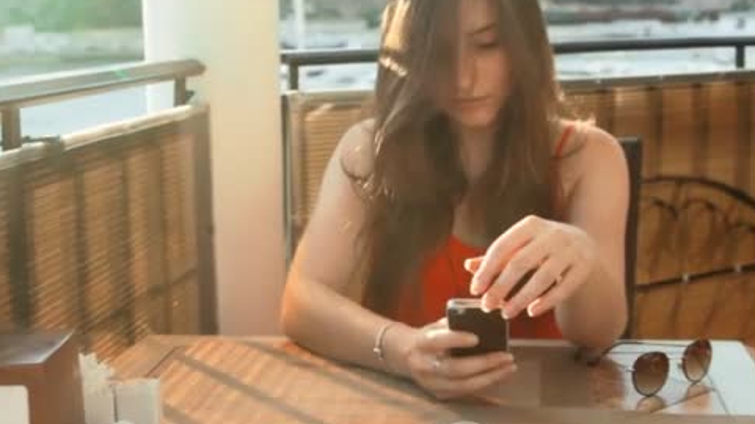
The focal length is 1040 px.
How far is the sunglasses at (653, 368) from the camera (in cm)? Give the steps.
Opposite edges: (577, 356), (713, 352)
Physical size ~ 16.9 cm
Size in the image = sqrt((713 - 577)**2 + (356 - 352)**2) = 136 px
Depth = focal length * physical size / size in the image = 1040 * 16.9 / 136 = 129.2 cm
